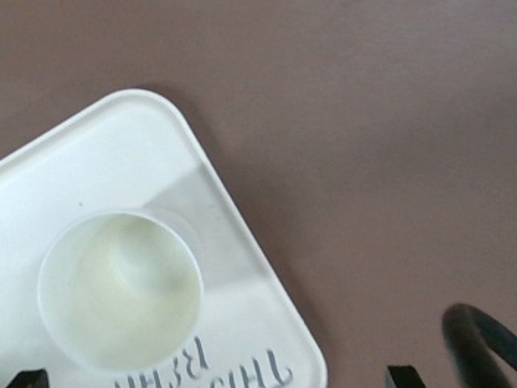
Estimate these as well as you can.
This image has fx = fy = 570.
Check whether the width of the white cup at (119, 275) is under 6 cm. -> no
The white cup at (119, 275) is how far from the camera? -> 340 mm
